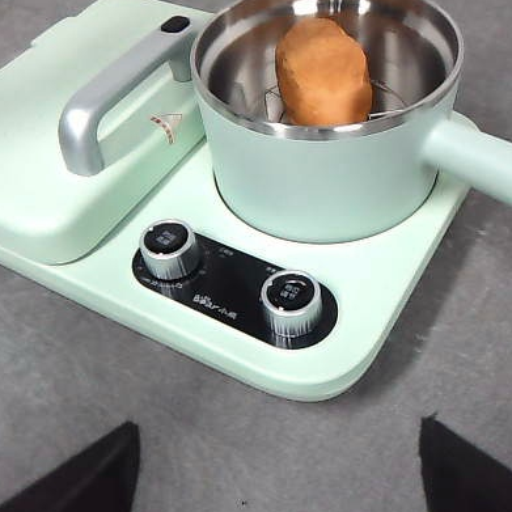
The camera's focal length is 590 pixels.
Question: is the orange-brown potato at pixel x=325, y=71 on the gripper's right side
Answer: Yes

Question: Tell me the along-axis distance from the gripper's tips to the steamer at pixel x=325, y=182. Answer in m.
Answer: The gripper's remaining advance to be level with the steamer at pixel x=325, y=182 is 0.23 m.

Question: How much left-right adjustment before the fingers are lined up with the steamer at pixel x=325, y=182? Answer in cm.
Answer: The lateral shift required before the jaws line up with the steamer at pixel x=325, y=182 is 3 cm to the right.

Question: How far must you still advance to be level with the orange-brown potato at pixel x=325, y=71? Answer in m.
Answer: Looking down the gripper's axis, the fingertips are behind the orange-brown potato at pixel x=325, y=71 by 0.26 m.

